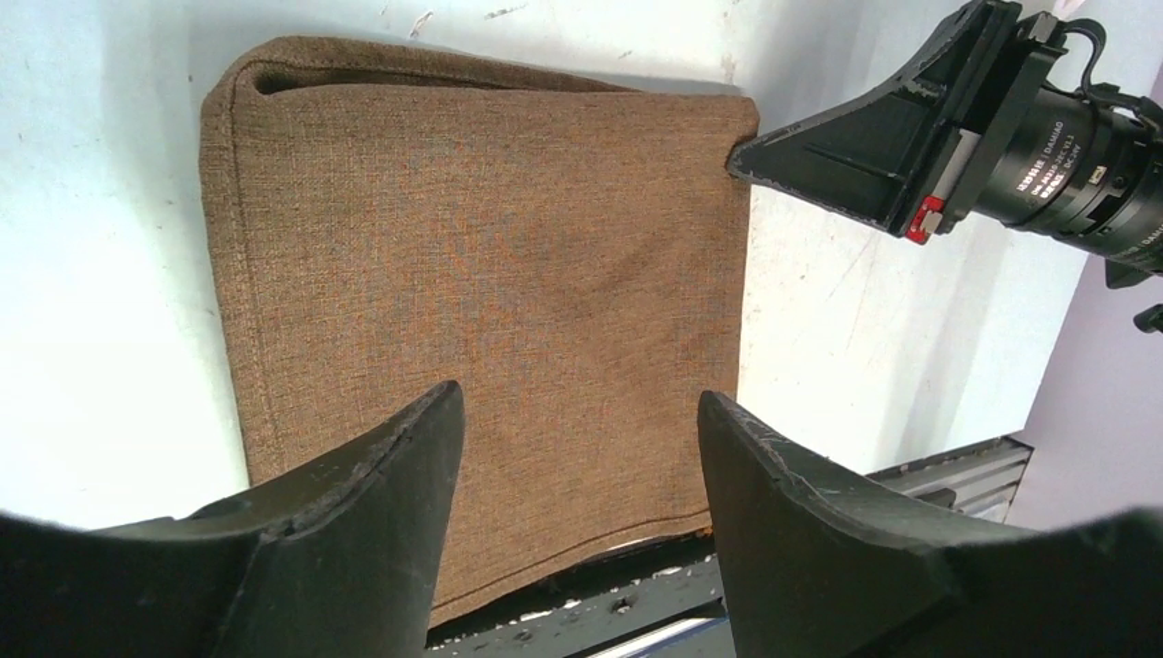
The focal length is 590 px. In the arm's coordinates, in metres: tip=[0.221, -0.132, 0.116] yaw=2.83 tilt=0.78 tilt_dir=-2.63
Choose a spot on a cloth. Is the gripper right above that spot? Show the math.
Cloth: pixel (477, 213)
Spot straight below the gripper: (428, 301)
Error right in the image ≈ 0.022 m
Error up in the image ≈ 0.033 m
Image right, in the arm's axes = (cos(yaw), sin(yaw)) = (cos(2.83), sin(2.83)) = (-0.952, 0.307)
Image up, in the arm's axes = (-sin(yaw), cos(yaw)) = (-0.307, -0.952)
Move = error right × image right + error up × image up = 0.022 × (-0.952, 0.307) + 0.033 × (-0.307, -0.952) = (-0.031, -0.025) m
Target = tip + move = (0.221, -0.132) + (-0.031, -0.025) = (0.190, -0.157) m
Length of the move = √((-0.031)² + (-0.025)²) = 0.040 m
Lined up (within 0.02 m)? 0.040 ≥ 0.02, so no
